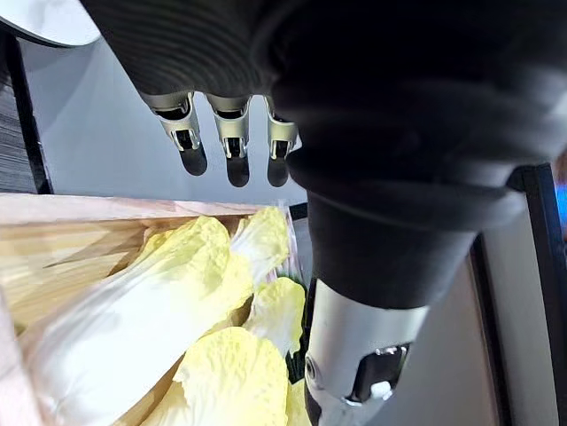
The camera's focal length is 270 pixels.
Operator: Camera-to-point (198, 161) range? No need to be exact. Write numbers in words.
Robot: seventeen centimetres
Operator: Camera-to-point (213, 51) range? No need to be exact. Write numbers in words.
Robot: six centimetres
Operator: Camera-to-point (404, 297) range? No need to be exact. Write numbers in words.
Robot: seven centimetres
Operator: Camera-to-point (61, 24) range? No need to be exact. Write numbers in words.
Robot: fifty-seven centimetres
Operator: Camera-to-point (223, 35) range? No need to be exact. Write numbers in words.
Robot: six centimetres
Operator: Camera-to-point (419, 266) range? No need to be exact. Write numbers in words.
Robot: six centimetres
Operator: What's the camera's distance to point (191, 115)? No need to be exact. Write numbers in words.
Robot: fourteen centimetres
